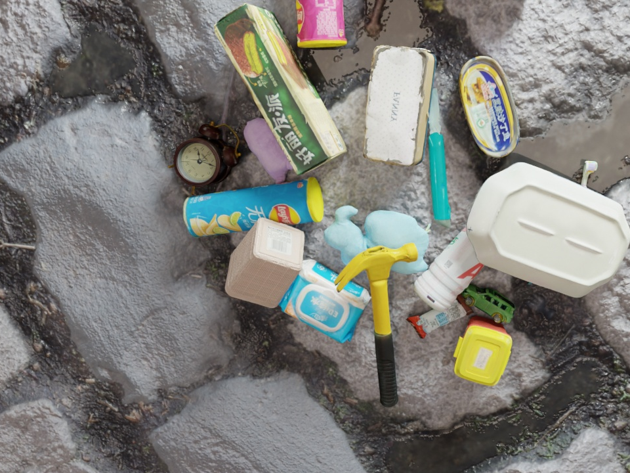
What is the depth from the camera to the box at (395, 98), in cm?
88.9
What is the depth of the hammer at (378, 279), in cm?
96.0
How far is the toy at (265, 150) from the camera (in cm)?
94.0
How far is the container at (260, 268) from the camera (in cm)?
93.5
